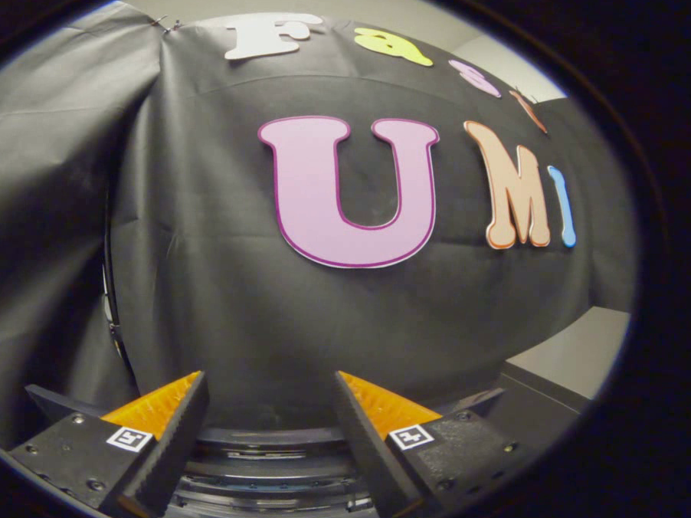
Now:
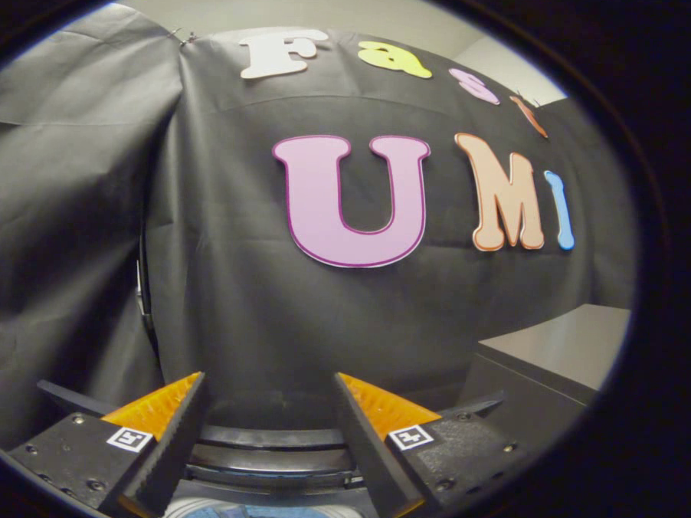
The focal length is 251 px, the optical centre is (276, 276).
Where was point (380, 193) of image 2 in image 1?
[384, 182]
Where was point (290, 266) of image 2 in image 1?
[279, 267]
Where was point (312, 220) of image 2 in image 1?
[305, 213]
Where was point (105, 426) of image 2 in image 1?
on the gripper
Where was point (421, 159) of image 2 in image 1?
[430, 145]
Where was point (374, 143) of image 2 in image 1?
[376, 126]
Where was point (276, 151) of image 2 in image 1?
[262, 133]
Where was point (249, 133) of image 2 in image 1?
[232, 115]
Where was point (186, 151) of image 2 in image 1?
[158, 137]
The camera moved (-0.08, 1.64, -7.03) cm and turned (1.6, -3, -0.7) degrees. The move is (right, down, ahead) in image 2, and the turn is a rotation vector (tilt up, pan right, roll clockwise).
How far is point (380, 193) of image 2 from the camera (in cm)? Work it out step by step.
In image 1: (384, 182)
Lens distortion: too large to triangulate
Depth: about 41.9 cm
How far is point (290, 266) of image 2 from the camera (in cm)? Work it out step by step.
In image 1: (279, 267)
Lens distortion: small
Without the rotation = (279, 267) rotated by (-1.6, 3, 0.7) degrees = (292, 274)
Parallax in y = 274 - 266 = 8 px, too small to triangulate
Depth: about 46.9 cm
